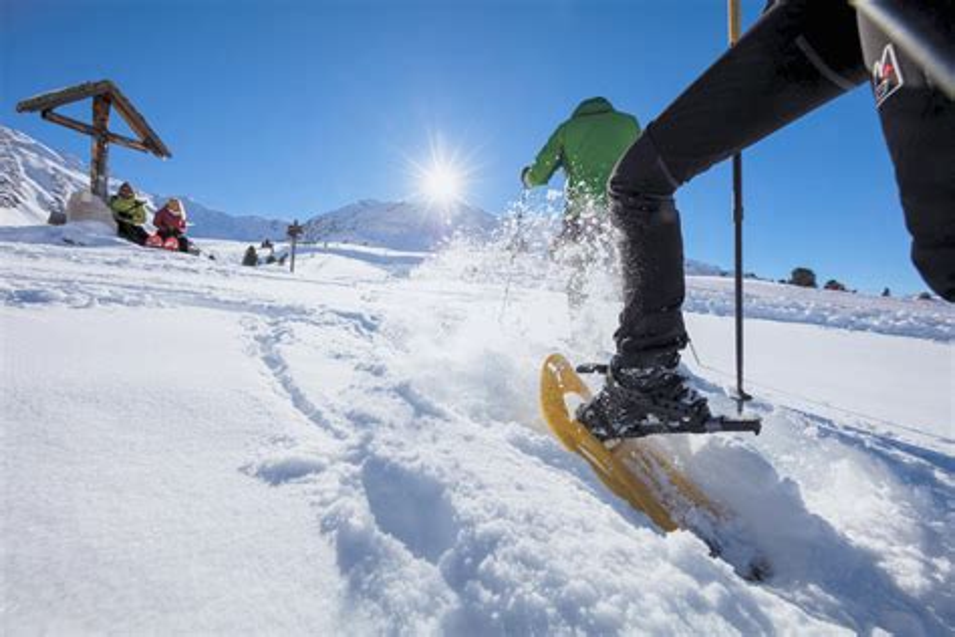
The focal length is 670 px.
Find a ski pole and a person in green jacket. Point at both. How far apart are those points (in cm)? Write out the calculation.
Ski pole: at (514, 248), depth ≈ 490.7 cm
Person in green jacket: at (585, 182), depth ≈ 461.7 cm
Offset across the image ≈ 64.0 cm
Depth offset = 490.7 − 461.7 = 29.0 cm
Distance = √(offset across the image² + depth offset²) = √(64.0² + 29.0²) = 70.3 cm
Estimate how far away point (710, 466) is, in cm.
267.1
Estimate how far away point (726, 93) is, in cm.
222.6
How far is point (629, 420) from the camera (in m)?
2.549
